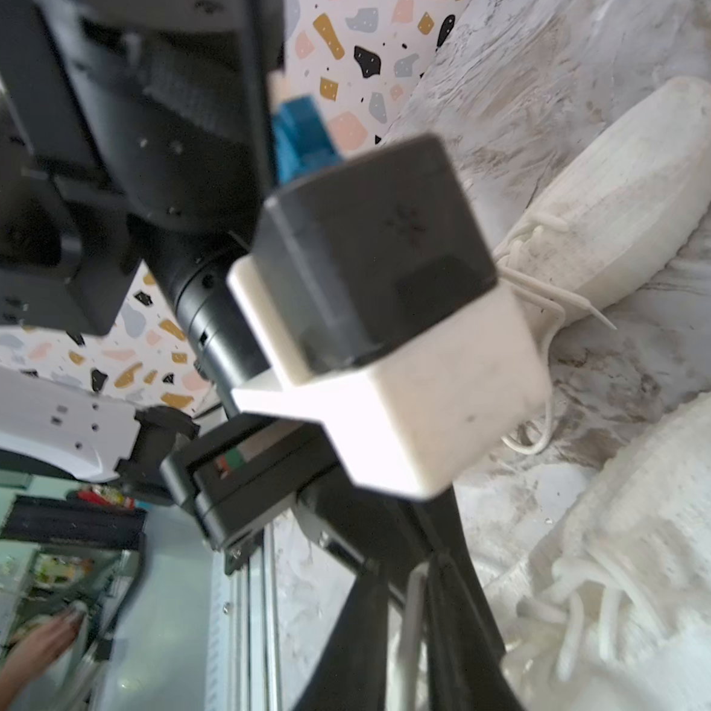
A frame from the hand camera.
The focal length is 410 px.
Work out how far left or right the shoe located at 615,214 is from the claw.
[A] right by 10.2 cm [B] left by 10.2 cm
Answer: A
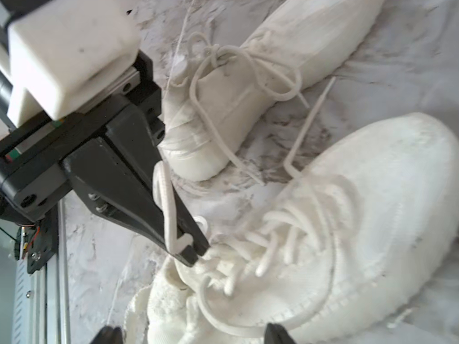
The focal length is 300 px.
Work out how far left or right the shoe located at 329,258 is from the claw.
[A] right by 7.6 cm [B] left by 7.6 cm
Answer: A
